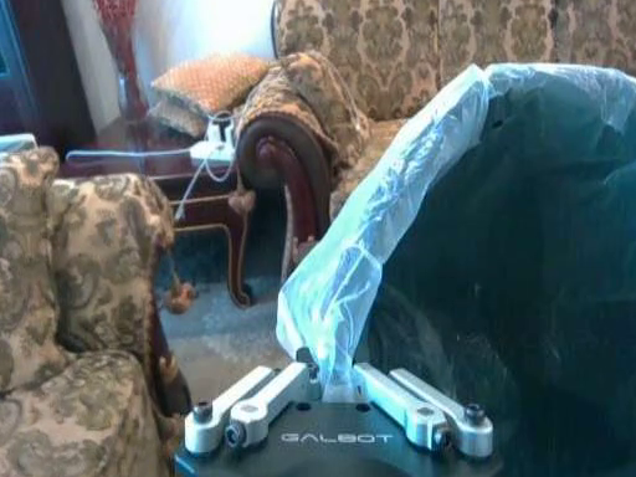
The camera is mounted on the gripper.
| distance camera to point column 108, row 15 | 186cm. |
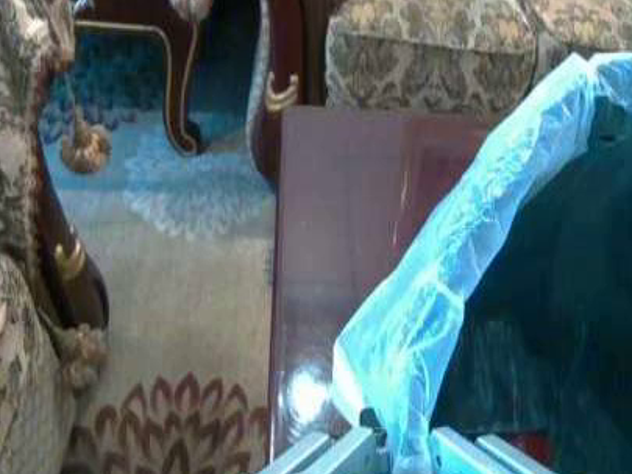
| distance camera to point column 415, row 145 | 81cm. |
